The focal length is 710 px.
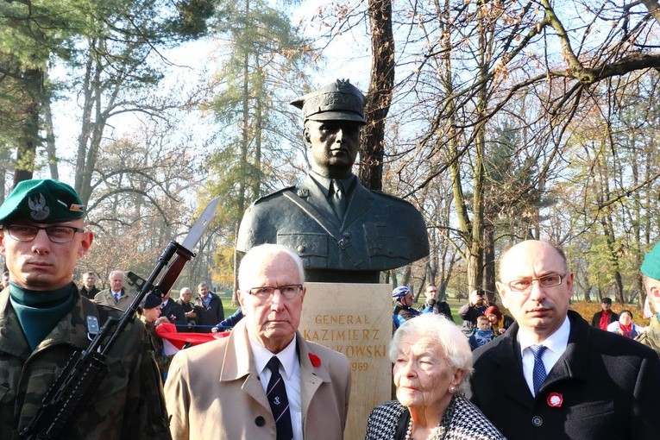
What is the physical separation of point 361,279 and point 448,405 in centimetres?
213

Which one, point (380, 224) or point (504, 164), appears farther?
point (504, 164)

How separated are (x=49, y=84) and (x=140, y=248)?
25.5 metres

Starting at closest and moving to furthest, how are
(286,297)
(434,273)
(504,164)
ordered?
1. (286,297)
2. (504,164)
3. (434,273)

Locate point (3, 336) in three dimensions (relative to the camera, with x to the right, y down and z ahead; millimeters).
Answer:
(-1019, 365, 2230)

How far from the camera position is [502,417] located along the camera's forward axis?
2.73m

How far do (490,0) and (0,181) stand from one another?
28.5 m

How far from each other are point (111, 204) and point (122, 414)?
105ft

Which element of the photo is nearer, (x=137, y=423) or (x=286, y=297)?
(x=137, y=423)

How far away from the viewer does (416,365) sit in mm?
2631

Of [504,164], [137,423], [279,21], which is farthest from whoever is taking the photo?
[279,21]

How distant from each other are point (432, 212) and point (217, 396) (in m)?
26.6

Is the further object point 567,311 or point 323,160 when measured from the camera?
point 323,160

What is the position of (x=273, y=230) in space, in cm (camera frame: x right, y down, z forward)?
(-38, 7, 474)

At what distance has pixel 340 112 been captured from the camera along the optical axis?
4.72 meters

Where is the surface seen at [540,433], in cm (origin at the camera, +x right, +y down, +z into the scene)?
(78, 79, 263)

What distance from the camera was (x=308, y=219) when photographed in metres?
4.73

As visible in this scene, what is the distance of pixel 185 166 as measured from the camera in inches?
1000

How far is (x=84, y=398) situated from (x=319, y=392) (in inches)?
37.2

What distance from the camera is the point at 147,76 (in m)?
15.2

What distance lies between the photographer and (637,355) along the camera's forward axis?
2.68m

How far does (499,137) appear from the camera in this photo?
19.7 meters

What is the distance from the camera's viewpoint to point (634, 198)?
12352 mm
